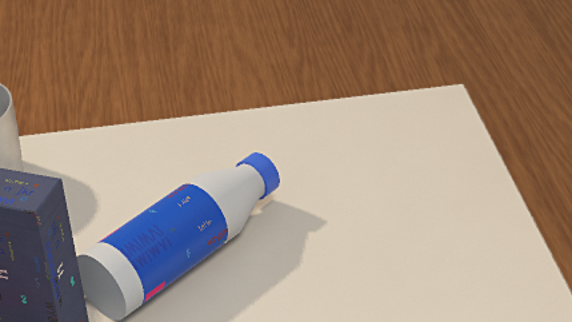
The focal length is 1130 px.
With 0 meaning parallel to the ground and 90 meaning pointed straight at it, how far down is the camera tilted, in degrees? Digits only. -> 36
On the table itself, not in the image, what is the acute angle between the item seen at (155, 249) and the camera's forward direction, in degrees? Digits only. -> 42
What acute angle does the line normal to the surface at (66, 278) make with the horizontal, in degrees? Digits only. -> 0
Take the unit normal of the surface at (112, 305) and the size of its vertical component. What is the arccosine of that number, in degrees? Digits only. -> 90
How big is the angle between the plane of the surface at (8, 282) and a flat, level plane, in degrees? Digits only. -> 90
